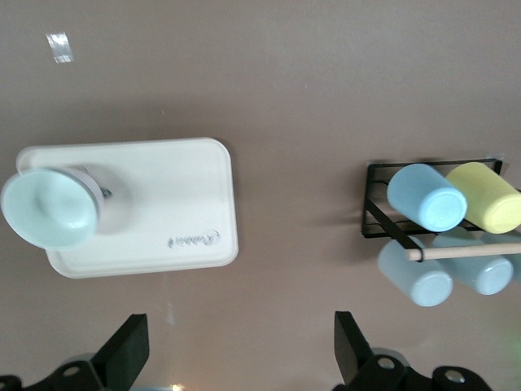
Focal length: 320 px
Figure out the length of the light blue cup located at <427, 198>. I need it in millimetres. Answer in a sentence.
At its longest, the light blue cup located at <427, 198> measures roughly 100 mm.
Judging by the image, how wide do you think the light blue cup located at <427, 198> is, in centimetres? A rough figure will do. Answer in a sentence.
For the light blue cup located at <427, 198>, the width is 7 cm.
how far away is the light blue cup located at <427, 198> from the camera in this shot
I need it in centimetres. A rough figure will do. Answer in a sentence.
The camera sees the light blue cup located at <427, 198> at a depth of 37 cm.
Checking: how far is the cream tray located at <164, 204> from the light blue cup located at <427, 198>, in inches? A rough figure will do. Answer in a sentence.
The distance separating the cream tray located at <164, 204> and the light blue cup located at <427, 198> is roughly 15 in.
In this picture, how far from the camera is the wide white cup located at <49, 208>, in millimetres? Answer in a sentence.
The range from the camera to the wide white cup located at <49, 208> is 468 mm.
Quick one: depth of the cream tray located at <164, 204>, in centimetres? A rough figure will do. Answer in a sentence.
The depth of the cream tray located at <164, 204> is 50 cm.
